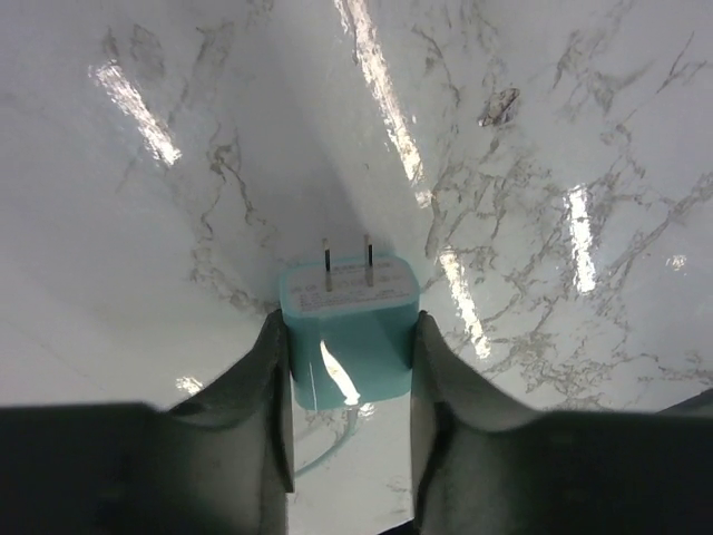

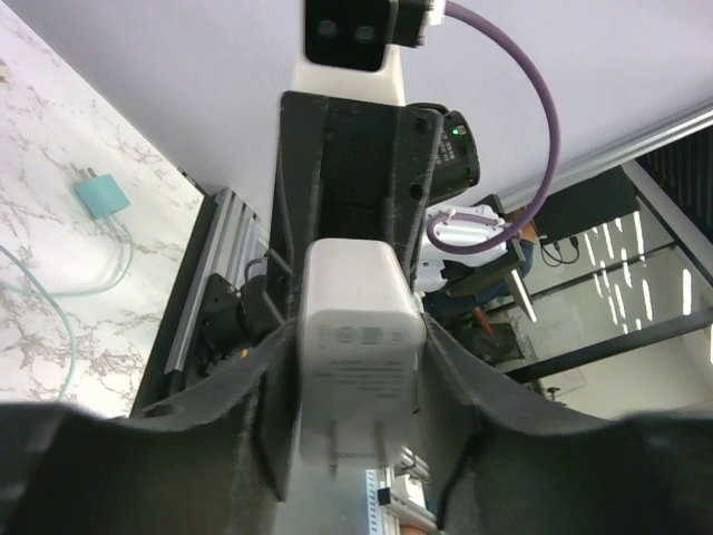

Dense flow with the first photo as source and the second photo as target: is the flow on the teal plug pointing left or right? left
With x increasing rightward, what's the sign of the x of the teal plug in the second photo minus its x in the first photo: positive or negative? negative
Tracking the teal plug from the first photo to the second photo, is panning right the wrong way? yes
